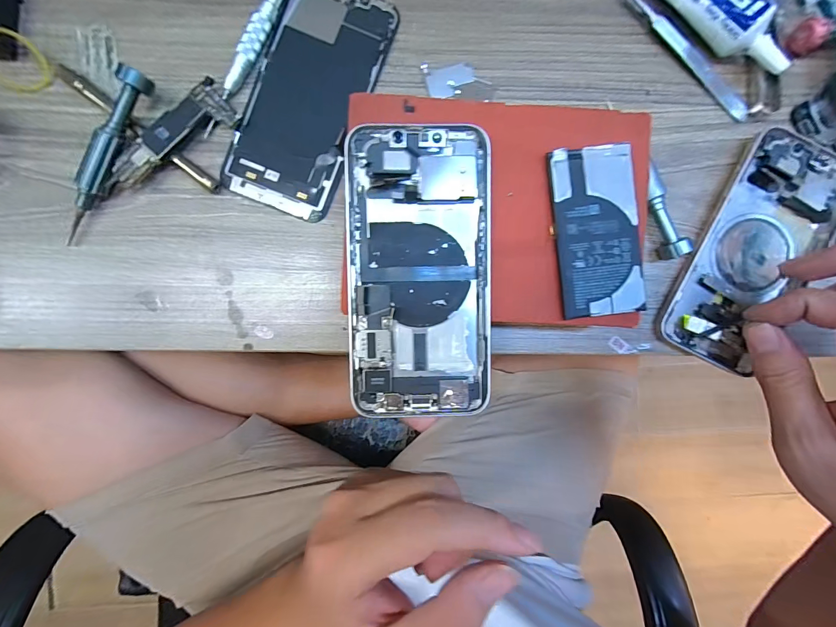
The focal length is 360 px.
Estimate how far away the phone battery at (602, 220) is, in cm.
18.9
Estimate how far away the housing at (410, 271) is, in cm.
18.7
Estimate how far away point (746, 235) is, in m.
0.223
